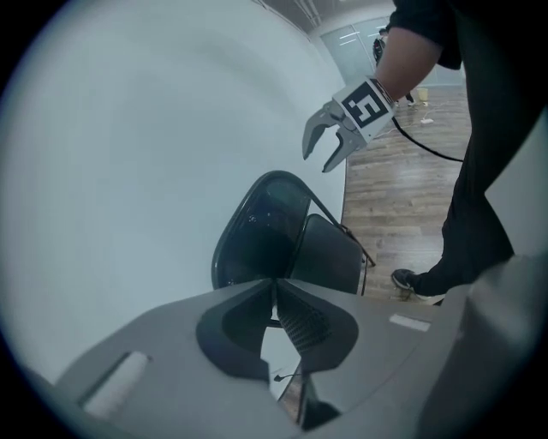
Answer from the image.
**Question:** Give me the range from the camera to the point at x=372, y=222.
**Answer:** 0.918 m

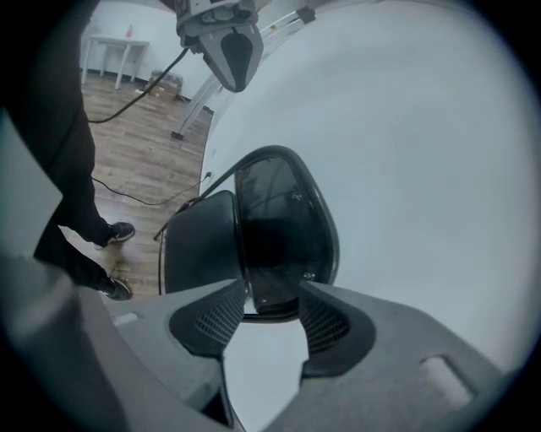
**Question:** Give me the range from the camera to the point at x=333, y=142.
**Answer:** 0.250 m

